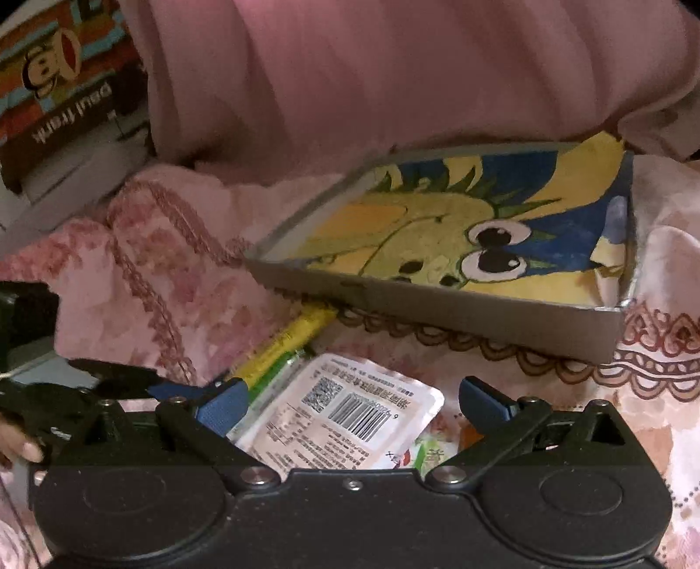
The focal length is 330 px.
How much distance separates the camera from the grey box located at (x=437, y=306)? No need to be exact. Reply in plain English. The grey box located at (x=437, y=306) sits 0.18 m from the camera.
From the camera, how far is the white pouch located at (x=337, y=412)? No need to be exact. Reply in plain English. Measured from the camera, the white pouch located at (x=337, y=412) is 0.16 m away.
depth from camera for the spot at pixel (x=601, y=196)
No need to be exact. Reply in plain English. From the viewpoint of this photo, the spot at pixel (x=601, y=196) is 0.22 m away.
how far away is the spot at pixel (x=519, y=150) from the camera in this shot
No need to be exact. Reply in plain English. The camera sees the spot at pixel (x=519, y=150) at a depth of 0.32 m.
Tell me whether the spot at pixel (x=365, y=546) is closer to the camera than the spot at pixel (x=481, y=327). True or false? true
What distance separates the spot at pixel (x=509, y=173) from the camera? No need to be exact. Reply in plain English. The spot at pixel (x=509, y=173) sits 0.32 m from the camera.
